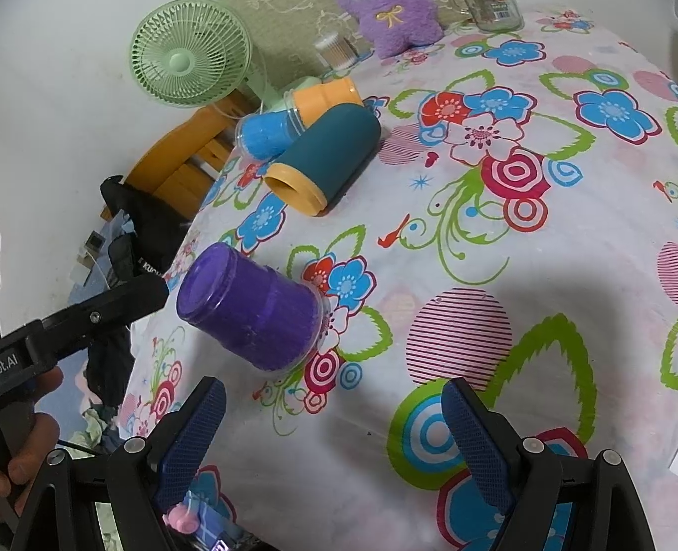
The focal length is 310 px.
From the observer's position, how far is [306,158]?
0.241 m

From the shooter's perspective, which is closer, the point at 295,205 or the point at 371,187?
the point at 371,187

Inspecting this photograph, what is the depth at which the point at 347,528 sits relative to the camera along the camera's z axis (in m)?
0.122

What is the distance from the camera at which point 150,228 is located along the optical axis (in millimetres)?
876

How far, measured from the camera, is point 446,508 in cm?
10.5

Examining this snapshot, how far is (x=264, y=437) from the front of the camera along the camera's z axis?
18.3 cm

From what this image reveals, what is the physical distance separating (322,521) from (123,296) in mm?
156

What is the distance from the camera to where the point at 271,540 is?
5.35 inches

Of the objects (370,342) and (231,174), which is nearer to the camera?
(370,342)

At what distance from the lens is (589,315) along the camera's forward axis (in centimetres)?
11.3

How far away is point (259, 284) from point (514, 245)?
0.488 ft

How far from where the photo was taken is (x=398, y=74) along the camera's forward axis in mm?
362

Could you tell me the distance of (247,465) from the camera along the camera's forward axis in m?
0.178

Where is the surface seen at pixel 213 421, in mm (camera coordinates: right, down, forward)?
(-45, 52, 96)

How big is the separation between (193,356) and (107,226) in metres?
1.275

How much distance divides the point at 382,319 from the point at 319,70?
1.969 ft

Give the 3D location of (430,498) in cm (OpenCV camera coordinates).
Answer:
(4.4, 10.3, 11.2)

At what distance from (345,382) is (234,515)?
130 millimetres

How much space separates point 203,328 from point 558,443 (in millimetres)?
193

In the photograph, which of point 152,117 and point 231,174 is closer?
point 231,174

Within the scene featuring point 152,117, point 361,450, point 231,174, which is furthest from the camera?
point 152,117

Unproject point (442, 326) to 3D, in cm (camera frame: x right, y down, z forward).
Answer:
(5.6, 2.7, 15.9)

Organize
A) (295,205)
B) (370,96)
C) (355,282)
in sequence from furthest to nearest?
(370,96) → (295,205) → (355,282)
